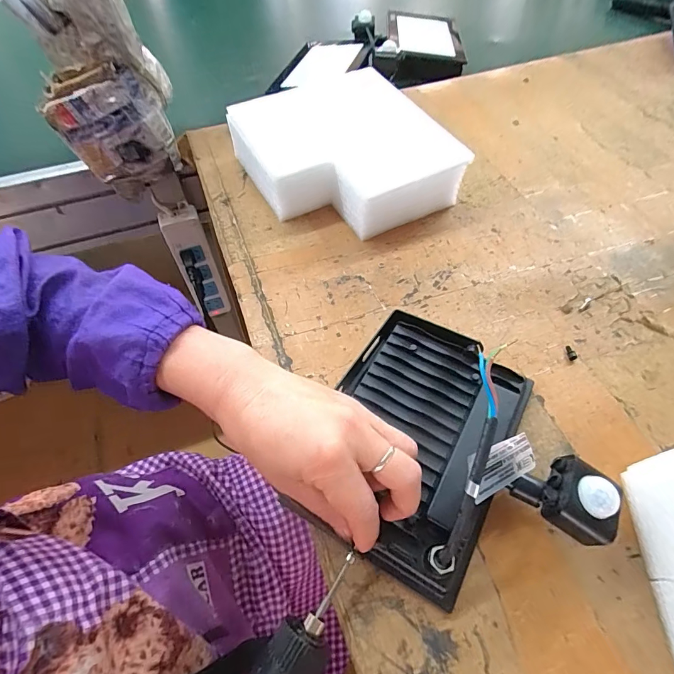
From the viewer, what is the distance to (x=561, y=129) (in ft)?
1.803

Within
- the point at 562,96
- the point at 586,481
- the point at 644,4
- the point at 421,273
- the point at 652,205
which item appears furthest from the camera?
the point at 644,4

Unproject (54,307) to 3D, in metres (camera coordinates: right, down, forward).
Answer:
(-0.190, -0.020, 0.266)

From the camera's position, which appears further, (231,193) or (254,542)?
(231,193)

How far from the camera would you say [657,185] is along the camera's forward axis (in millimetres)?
481

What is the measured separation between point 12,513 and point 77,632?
14.0 cm

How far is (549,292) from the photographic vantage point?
0.390 meters

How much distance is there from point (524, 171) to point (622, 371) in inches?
11.25

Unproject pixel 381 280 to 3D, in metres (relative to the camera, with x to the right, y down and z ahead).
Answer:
(0.044, -0.057, 0.395)

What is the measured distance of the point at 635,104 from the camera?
58.8 cm

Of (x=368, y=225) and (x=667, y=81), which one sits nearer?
(x=368, y=225)

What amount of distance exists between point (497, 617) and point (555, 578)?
0.154 feet

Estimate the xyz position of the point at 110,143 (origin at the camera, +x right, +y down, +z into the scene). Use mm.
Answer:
(-274, -235, 480)

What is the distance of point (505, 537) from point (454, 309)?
19.8 cm

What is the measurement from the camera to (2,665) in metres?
0.200

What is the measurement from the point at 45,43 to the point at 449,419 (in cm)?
57.6

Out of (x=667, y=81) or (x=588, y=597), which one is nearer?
(x=588, y=597)

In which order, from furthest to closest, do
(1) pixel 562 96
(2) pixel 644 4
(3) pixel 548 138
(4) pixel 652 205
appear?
1. (2) pixel 644 4
2. (1) pixel 562 96
3. (3) pixel 548 138
4. (4) pixel 652 205

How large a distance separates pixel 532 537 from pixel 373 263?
27.0 cm

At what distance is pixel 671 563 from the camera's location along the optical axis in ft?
0.773

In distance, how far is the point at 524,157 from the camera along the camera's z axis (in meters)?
0.516

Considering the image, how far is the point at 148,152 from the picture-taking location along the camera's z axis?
497mm
